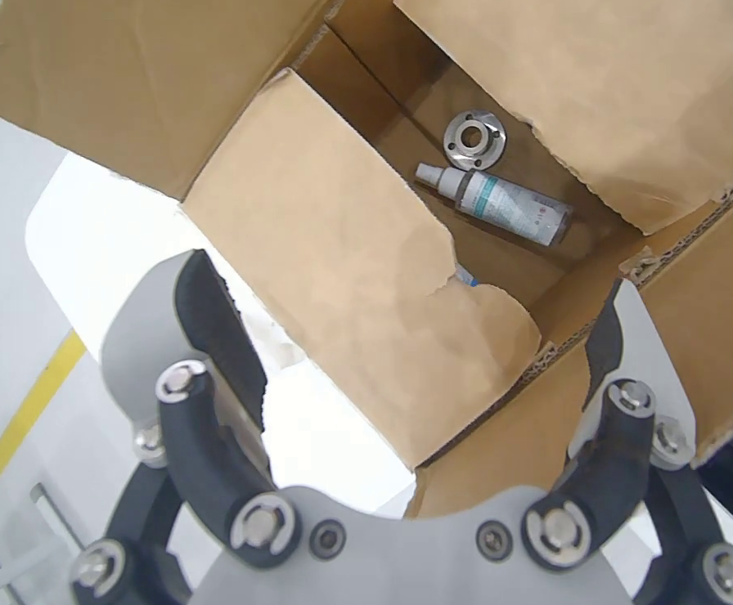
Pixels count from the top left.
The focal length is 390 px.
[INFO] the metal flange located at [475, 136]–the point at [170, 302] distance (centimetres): 32.8
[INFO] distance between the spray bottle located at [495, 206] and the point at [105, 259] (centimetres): 49.6
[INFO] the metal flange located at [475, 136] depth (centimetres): 34.2
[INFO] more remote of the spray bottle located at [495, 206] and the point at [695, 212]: spray bottle located at [495, 206]
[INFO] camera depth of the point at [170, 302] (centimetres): 9.2
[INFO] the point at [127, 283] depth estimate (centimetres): 52.5
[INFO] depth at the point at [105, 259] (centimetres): 53.2
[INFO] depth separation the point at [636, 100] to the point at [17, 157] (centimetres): 129.8
